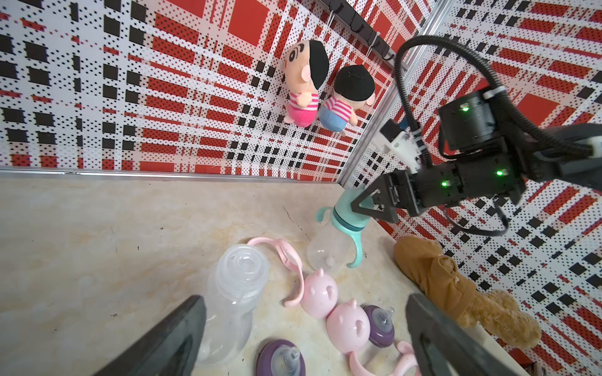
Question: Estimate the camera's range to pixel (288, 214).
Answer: Estimated at 567 mm.

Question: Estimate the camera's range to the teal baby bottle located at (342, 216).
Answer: Estimated at 390 mm.

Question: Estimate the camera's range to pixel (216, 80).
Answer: Estimated at 464 mm.

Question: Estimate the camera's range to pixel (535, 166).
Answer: Estimated at 235 mm.

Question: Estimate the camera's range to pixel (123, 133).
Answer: Estimated at 430 mm.

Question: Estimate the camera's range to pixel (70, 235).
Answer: Estimated at 294 mm.

